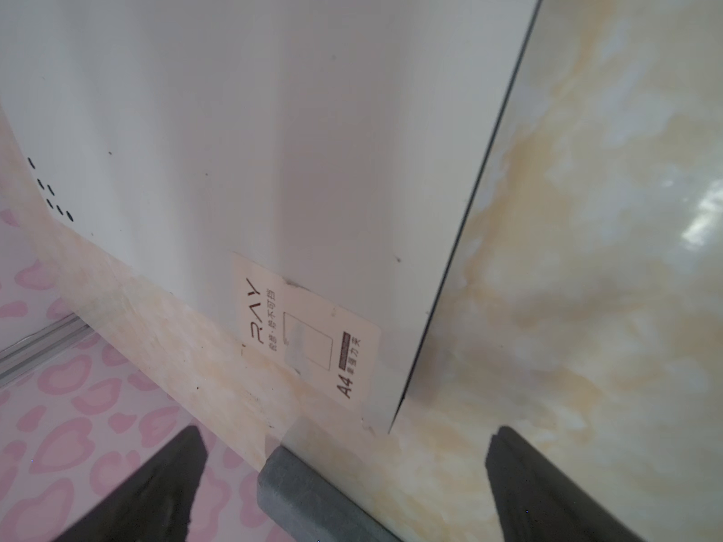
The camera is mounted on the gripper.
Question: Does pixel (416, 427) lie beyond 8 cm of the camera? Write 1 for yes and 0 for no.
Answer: 1

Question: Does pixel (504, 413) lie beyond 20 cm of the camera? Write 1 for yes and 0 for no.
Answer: 0

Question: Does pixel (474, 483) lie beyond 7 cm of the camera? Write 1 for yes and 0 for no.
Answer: 1

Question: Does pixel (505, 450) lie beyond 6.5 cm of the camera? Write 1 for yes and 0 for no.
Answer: 1

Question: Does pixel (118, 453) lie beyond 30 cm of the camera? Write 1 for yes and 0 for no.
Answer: 1

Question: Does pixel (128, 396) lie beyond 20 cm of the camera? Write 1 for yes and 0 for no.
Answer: 1

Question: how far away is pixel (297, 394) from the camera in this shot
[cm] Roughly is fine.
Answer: Somewhere near 21 cm.

